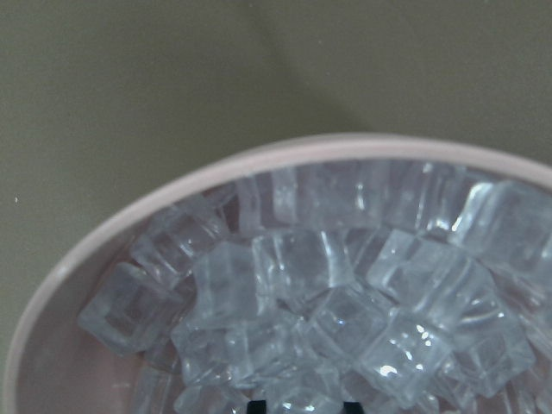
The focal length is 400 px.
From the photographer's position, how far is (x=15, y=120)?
0.584 ft

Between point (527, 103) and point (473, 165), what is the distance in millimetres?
113

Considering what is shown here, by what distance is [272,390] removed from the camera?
0.140 m

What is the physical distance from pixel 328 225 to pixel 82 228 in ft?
0.452

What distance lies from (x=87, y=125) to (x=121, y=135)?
0.015 metres

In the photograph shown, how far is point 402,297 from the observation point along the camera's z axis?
0.133m

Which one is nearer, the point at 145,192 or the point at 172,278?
the point at 172,278

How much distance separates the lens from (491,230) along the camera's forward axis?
4.69 inches

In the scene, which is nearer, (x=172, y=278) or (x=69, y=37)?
(x=172, y=278)

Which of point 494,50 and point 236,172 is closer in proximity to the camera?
point 236,172

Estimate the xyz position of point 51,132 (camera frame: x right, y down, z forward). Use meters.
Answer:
(-0.101, -0.035, 0.179)

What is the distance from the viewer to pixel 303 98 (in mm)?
170

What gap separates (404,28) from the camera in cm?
15.7

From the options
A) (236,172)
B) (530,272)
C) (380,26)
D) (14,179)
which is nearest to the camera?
(236,172)

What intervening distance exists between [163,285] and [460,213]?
0.097 metres

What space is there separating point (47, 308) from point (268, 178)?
0.068m

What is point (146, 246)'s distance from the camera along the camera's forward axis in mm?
134

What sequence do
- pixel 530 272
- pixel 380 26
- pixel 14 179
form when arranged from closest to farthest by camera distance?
pixel 530 272
pixel 380 26
pixel 14 179

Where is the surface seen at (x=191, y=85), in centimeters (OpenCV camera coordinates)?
(-3.6, -5.2, 16.9)

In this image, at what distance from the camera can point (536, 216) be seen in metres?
0.114

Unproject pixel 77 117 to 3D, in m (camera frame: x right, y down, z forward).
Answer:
(-0.088, -0.040, 0.176)

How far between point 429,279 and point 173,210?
0.087m

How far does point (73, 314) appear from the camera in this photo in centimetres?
12.3
